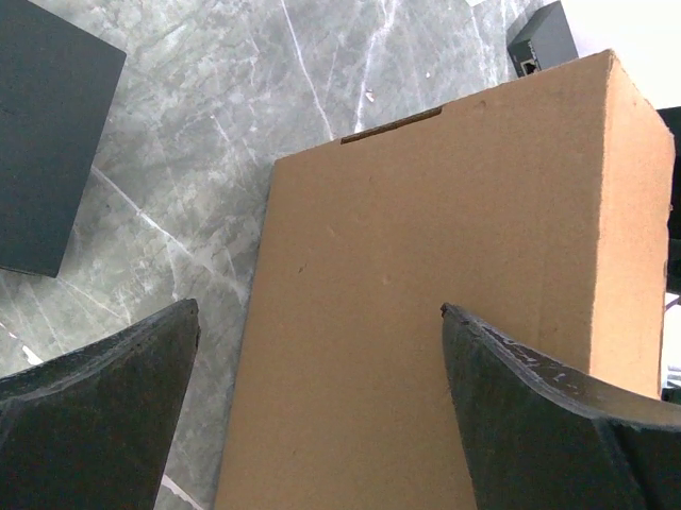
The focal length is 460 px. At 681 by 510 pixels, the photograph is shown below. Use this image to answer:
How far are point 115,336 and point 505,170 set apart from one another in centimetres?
12.3

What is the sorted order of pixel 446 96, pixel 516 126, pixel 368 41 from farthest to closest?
pixel 446 96
pixel 368 41
pixel 516 126

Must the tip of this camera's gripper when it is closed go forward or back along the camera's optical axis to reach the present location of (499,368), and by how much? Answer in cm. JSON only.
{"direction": "back", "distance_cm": 5.3}

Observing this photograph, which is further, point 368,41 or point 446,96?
point 446,96

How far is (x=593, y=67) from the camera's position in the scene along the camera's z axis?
132 millimetres

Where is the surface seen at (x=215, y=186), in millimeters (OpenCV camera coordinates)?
(-68, -37, 248)

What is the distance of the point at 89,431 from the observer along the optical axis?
0.275 feet

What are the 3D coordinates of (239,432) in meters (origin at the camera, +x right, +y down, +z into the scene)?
(-0.052, 0.091, 0.233)

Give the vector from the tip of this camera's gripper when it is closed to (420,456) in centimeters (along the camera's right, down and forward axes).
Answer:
(3.4, 4.8, 0.2)

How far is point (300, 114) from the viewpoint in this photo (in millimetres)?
288

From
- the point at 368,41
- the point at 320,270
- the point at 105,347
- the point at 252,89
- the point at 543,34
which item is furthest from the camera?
the point at 543,34

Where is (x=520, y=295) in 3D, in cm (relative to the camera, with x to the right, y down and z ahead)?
(5.3, 1.2, 13.6)

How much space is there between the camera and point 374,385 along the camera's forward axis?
0.172 meters

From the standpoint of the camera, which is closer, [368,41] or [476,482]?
[476,482]

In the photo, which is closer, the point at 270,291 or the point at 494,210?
the point at 494,210

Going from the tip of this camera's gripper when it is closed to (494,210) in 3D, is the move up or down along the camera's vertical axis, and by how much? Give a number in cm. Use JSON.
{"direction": "up", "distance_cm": 3.3}

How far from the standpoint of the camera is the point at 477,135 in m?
0.158

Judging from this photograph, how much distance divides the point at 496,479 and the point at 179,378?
0.087m

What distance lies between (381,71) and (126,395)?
0.303m

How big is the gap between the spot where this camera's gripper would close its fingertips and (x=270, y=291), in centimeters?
9.3

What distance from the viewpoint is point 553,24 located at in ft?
1.600

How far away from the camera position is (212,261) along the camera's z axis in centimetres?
24.5

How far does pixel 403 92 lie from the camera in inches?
13.97

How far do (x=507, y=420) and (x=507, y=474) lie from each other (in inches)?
0.44

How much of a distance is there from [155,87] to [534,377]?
219 millimetres

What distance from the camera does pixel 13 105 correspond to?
0.547 feet

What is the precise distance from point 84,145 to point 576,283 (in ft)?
0.603
